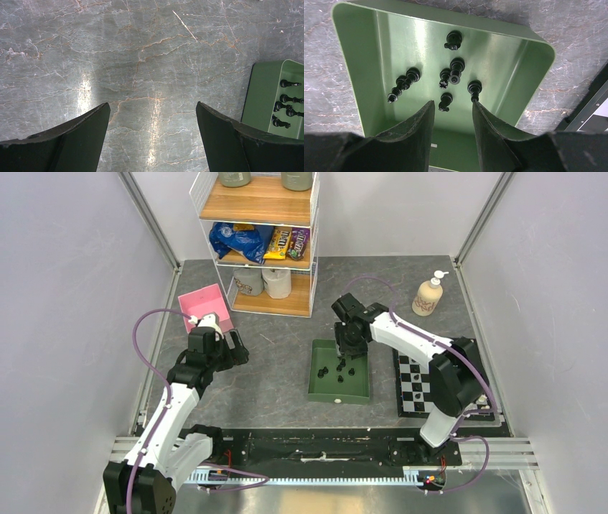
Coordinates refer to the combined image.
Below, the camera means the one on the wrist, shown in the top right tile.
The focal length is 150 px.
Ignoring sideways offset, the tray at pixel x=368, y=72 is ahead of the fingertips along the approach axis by 5 centimeters.
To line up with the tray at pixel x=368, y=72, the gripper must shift left.
